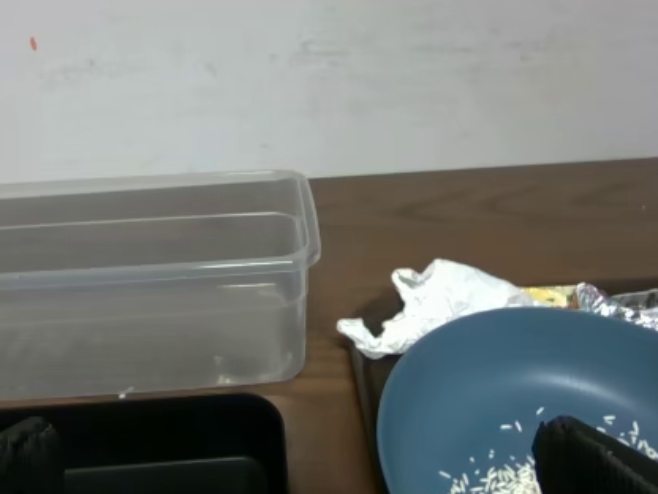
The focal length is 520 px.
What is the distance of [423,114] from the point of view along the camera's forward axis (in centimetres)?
60.9

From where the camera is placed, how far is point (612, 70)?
2.010 feet

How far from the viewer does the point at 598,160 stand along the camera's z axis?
0.667 metres

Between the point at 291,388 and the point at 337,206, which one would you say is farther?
the point at 337,206

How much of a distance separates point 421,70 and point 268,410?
0.451 meters

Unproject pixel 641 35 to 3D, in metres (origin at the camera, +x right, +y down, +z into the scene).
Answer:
(0.347, -0.235, 0.598)

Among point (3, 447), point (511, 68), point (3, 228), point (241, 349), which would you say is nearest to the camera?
point (3, 447)

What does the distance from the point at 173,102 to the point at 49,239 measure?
0.235 metres

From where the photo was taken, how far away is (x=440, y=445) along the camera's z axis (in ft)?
0.904

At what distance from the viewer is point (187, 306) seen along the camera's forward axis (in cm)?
29.0

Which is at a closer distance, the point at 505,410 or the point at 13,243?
the point at 505,410

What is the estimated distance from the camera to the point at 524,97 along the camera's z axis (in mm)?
614

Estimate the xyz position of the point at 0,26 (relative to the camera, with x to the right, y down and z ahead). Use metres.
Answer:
(-0.333, -0.224, 0.504)

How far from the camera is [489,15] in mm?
566

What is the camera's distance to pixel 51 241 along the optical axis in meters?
0.395

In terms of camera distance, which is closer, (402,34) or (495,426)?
(495,426)

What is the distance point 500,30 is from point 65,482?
0.579 m

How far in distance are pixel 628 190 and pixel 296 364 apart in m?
0.460

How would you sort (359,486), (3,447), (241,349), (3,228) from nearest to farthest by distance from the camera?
(3,447) < (359,486) < (241,349) < (3,228)

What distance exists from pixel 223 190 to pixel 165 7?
25.5cm

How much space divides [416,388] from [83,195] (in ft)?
0.925

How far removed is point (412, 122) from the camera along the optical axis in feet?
2.005

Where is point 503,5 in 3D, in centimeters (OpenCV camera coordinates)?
(18.4, -25.6, 56.3)
